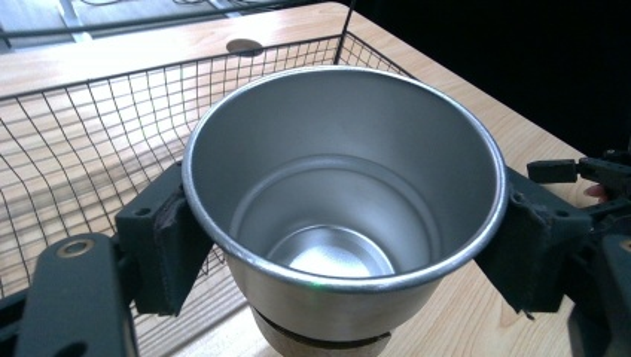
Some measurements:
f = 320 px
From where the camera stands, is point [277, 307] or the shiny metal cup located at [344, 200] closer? It looks like point [277, 307] is nearer.
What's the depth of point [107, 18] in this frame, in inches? 63.5 in from the camera.
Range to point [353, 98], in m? It's 0.104 m away.
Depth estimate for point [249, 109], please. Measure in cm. Its depth is about 9.4 cm.
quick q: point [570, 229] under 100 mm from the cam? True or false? True
